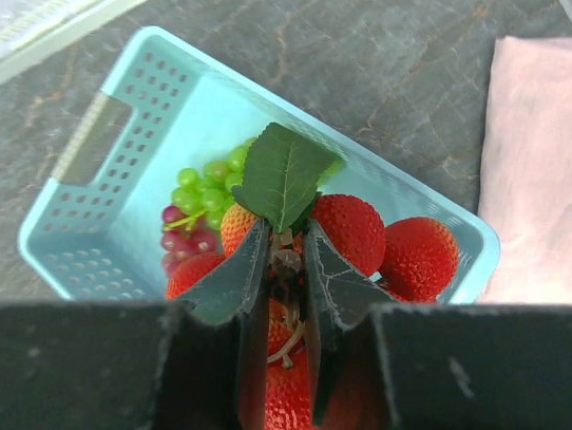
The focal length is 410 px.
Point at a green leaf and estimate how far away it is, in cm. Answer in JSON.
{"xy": [284, 168], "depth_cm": 15.1}
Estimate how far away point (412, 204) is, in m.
0.31
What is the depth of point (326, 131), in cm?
25.8
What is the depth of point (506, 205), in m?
0.28
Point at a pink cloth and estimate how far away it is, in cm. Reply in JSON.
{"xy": [556, 152], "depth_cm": 26.9}
